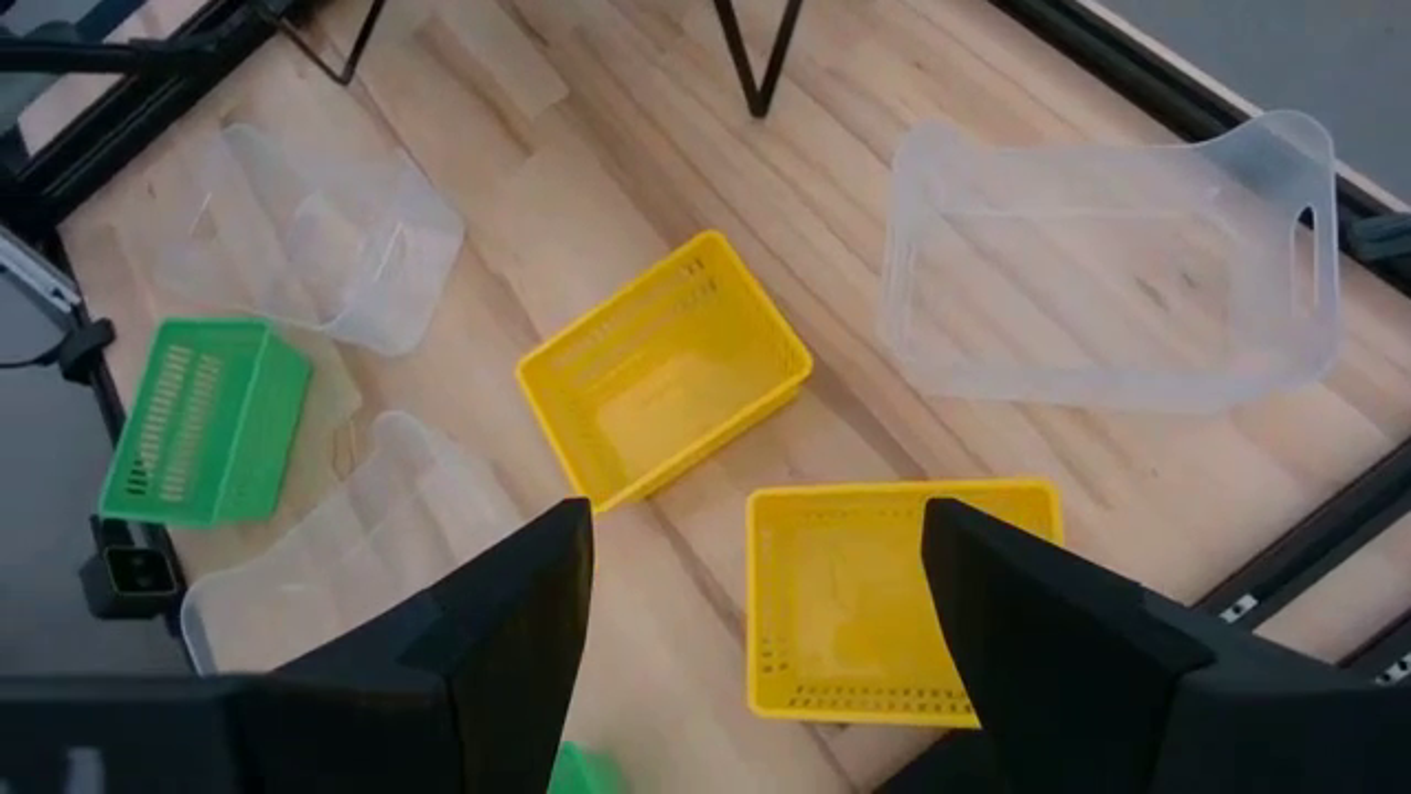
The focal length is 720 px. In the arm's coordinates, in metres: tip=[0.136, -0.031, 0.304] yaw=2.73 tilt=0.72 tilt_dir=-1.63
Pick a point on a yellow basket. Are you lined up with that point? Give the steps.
Yellow basket: at (849, 658)
Going straight down, the gripper lands at: (882, 601)
Gap right in the image ≈ -0.019 m
Gap up in the image ≈ -0.030 m
Image right, in the arm's axes = (cos(yaw), sin(yaw)) = (cos(2.73), sin(2.73)) = (-0.916, 0.400)
Image up, in the arm's axes = (-sin(yaw), cos(yaw)) = (-0.400, -0.916)
Move = gap right × image right + gap up × image up = -0.019 × (-0.916, 0.400) + (-0.030) × (-0.400, -0.916) = (0.029, 0.020) m
New position = tip + move = (0.136, -0.031) + (0.029, 0.020) = (0.165, -0.011) m
Length of the move = √(0.029² + 0.020²) = 0.035 m
Lined up (within 0.02 m)? 0.035 ≥ 0.02, so no
